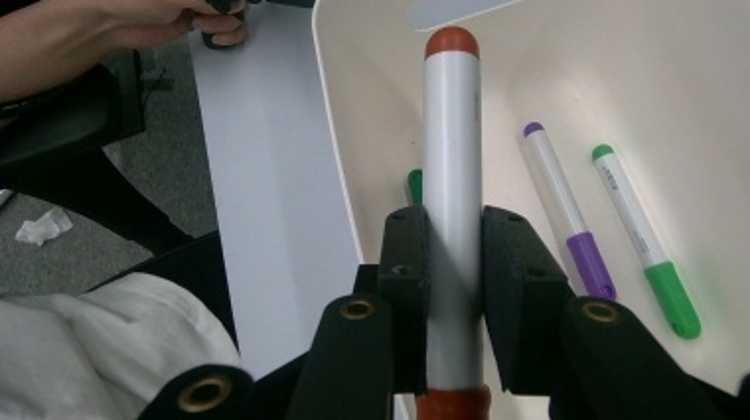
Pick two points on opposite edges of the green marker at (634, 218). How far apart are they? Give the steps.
Physical span ~ 13.1 cm
Opposite edges: (600, 147), (691, 337)
Span in the image = sqrt((691 - 600)**2 + (337 - 147)**2) = 211 px
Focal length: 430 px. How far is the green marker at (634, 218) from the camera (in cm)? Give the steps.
Depth = focal length * physical span / span in the image = 430 * 13.1 / 211 = 26.7 cm
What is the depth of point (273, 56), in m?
0.39
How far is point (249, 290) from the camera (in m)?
0.32
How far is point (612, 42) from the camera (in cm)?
27.8
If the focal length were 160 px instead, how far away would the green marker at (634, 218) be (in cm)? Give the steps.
Depth = focal length * physical span / span in the image = 160 * 13.1 / 211 = 9.9 cm
